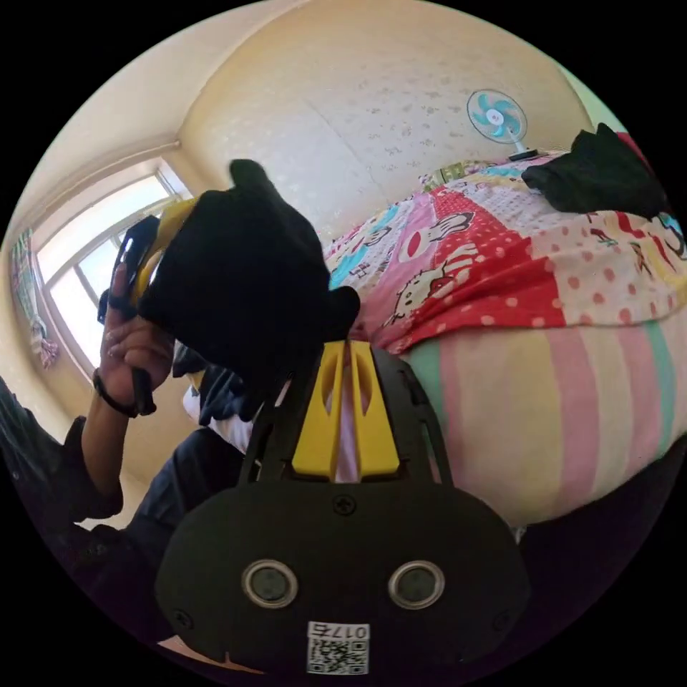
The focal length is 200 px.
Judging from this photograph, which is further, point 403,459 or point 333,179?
point 333,179

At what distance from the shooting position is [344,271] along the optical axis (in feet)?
1.90

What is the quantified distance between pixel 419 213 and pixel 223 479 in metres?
1.00

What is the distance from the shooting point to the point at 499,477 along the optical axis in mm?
68

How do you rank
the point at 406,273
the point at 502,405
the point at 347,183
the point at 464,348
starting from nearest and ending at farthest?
1. the point at 502,405
2. the point at 464,348
3. the point at 406,273
4. the point at 347,183

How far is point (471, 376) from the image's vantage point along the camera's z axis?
0.346 ft

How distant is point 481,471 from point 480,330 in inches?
3.53

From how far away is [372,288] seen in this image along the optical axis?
1.121 ft

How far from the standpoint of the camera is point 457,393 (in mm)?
107

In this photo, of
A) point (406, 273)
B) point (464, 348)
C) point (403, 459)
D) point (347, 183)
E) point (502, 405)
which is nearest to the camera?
point (403, 459)

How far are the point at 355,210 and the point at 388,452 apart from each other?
1972 millimetres

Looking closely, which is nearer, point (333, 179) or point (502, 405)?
point (502, 405)

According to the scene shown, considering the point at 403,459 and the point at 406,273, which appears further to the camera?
the point at 406,273

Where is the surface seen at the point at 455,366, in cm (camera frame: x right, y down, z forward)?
(7.3, 1.0, 11.8)

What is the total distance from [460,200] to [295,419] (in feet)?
2.38

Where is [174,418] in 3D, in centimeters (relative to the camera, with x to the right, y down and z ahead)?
(-139.7, 56.7, 125.3)

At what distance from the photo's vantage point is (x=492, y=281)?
13.2 cm

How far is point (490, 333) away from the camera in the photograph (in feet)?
0.37

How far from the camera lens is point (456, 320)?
5.23 inches

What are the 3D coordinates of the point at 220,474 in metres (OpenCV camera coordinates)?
(-0.272, 0.273, 0.343)

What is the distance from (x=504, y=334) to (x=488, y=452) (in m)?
0.07

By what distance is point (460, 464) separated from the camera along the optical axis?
0.282ft

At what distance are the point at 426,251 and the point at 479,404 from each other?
1.019 feet
